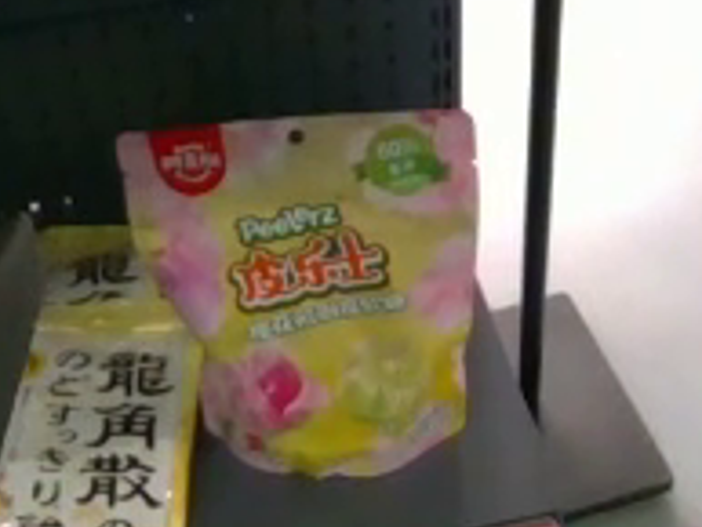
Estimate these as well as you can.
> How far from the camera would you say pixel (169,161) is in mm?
583
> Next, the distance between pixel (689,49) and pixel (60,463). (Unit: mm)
1354
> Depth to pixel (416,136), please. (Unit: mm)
567
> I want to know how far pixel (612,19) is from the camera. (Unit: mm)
1819
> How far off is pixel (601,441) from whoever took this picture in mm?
1247
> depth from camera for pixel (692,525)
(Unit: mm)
1190
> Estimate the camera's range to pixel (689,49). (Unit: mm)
1761
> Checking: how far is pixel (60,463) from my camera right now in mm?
656
